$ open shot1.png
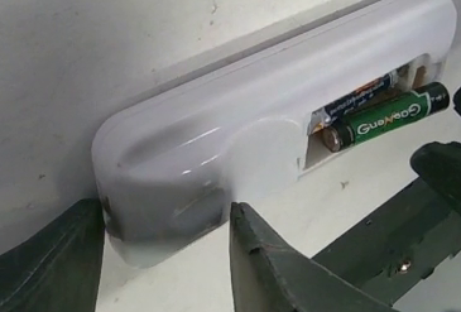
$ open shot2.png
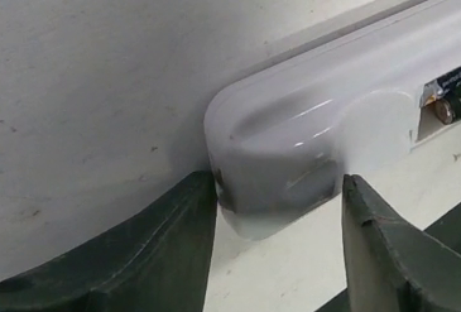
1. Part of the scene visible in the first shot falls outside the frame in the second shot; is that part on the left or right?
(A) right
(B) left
(A) right
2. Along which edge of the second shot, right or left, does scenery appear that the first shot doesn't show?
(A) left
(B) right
(A) left
